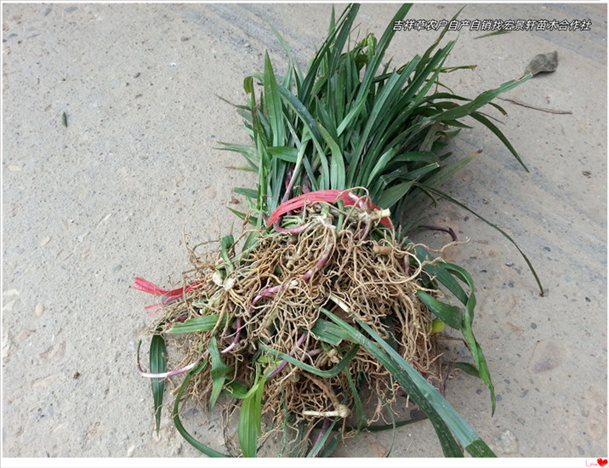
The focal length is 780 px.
Would the small stone near (547,356) make it through a 5 cm-wide passage? Yes or no?
Yes
Planning a pinch grasp on the bundle of grass plants near (329,260): how wide is it (centimeters)? Round it. Tell me briefly.
Probably around 27 cm.
